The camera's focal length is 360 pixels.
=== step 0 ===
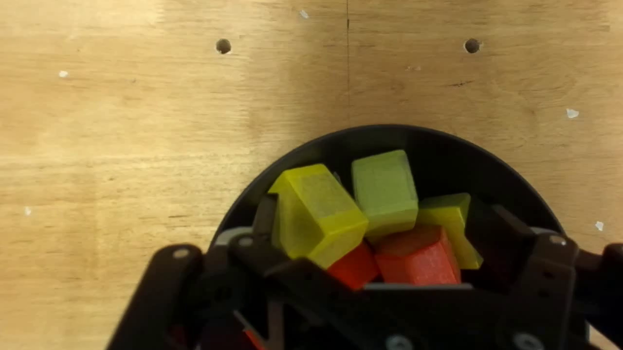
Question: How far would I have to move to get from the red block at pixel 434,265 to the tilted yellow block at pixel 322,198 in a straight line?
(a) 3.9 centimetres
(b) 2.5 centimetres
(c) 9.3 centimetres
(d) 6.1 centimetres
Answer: (d) 6.1 centimetres

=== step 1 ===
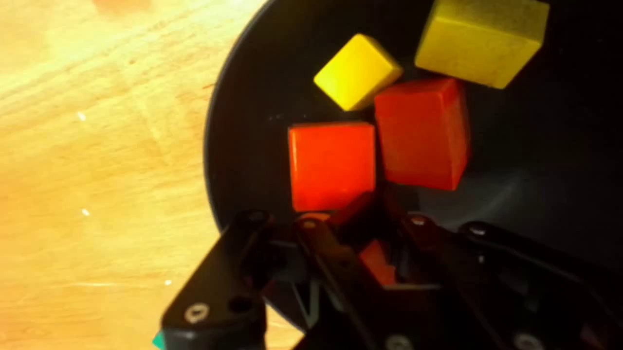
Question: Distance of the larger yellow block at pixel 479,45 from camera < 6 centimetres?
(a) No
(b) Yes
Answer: (a) No

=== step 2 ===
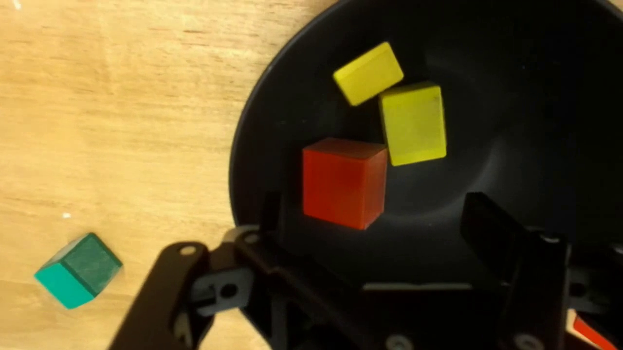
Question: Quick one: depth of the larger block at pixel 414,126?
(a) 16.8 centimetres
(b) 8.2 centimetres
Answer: (a) 16.8 centimetres

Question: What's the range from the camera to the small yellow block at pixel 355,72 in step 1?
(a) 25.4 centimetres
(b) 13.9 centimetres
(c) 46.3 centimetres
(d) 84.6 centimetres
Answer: (b) 13.9 centimetres

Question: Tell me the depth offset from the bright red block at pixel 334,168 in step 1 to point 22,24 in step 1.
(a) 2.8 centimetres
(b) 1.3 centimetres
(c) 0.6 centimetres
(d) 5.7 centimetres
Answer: (d) 5.7 centimetres

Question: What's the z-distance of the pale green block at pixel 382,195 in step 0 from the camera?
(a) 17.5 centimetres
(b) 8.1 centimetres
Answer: (a) 17.5 centimetres

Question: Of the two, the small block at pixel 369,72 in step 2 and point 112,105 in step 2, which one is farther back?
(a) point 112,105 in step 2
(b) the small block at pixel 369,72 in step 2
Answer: (a) point 112,105 in step 2

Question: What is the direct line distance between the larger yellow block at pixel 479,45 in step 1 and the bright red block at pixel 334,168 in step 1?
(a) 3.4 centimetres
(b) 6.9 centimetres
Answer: (b) 6.9 centimetres

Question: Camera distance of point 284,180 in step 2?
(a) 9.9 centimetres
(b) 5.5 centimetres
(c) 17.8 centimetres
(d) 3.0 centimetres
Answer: (c) 17.8 centimetres

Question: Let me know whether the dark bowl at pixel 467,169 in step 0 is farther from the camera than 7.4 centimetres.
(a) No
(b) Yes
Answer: (b) Yes

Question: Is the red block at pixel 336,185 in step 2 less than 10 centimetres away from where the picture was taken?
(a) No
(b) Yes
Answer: (a) No

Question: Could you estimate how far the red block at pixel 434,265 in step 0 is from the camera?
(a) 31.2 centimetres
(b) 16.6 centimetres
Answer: (b) 16.6 centimetres

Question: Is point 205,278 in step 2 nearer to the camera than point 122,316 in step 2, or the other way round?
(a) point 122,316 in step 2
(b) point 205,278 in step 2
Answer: (b) point 205,278 in step 2

